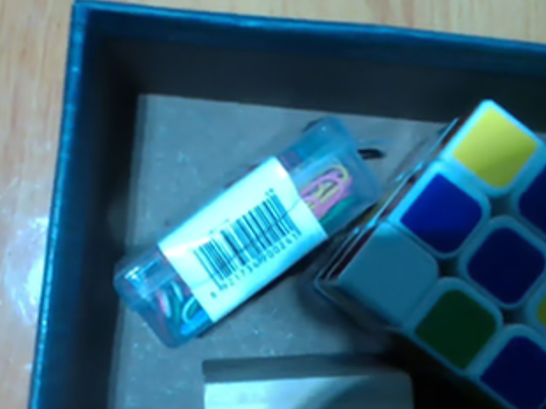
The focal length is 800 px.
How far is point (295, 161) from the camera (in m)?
0.192
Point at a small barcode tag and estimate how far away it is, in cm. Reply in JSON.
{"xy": [261, 233], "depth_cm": 19.2}
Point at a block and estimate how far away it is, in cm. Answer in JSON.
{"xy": [508, 258], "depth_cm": 18.6}
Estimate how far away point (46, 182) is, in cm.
25.0
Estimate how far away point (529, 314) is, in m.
0.185
